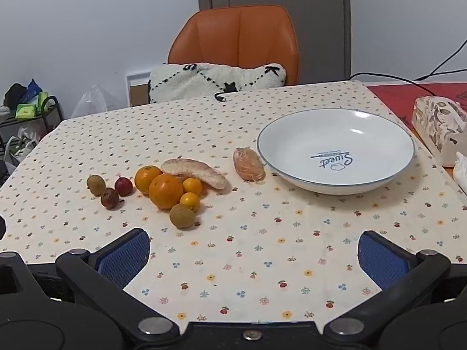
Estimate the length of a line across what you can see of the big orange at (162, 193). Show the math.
Real span ≈ 4.1 cm
Endpoints: (153, 203), (178, 178)
Apparent span = √((178 - 153)² + (203 - 178)²) = 35 px
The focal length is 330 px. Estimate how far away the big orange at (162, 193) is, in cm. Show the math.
Depth = focal length · real span / apparent span = 330 · 4.1 / 35 = 38.7 cm
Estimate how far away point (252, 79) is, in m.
1.003
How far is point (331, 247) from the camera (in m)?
0.302
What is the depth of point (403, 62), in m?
1.308
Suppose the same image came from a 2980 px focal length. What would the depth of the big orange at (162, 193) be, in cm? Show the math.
Depth = focal length · real span / apparent span = 2980 · 4.1 / 35 = 349.1 cm
